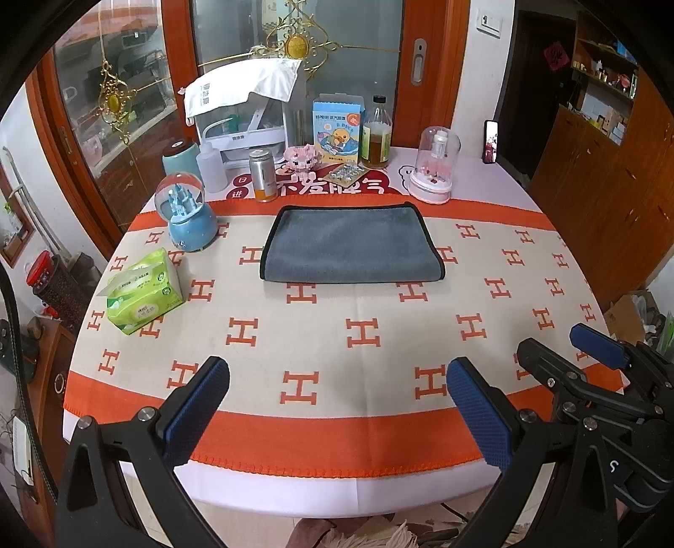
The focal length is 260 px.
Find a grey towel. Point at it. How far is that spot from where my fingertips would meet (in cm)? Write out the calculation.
Where the fingertips would meet: at (335, 353), depth ≈ 13.1 cm
Grey towel: at (352, 247), depth ≈ 43.6 cm
Forward = object depth − fingertip depth = 43.6 − 13.1 = 30.5 cm
Right of the fingertips ≈ 2.9 cm
Down from the fingertips ≈ -10.0 cm
Distance = √(forward² + right² + down²) = √(30.5² + 2.9² + (-10.0)²) = 32.2 cm
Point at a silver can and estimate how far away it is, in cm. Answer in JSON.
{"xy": [261, 175], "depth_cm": 48.5}
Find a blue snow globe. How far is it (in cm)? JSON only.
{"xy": [187, 219], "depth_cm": 39.8}
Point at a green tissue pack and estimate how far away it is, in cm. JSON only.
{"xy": [143, 291], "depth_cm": 32.1}
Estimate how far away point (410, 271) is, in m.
0.40
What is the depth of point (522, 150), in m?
2.09
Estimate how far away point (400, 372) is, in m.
0.32
